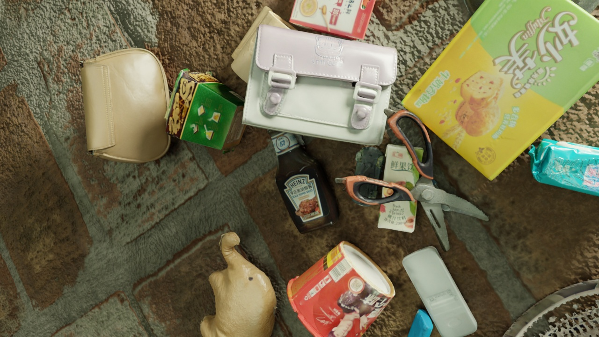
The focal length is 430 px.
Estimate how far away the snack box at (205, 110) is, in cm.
72.6
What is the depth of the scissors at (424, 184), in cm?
58.6
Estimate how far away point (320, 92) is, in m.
0.558
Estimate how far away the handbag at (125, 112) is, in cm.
78.2
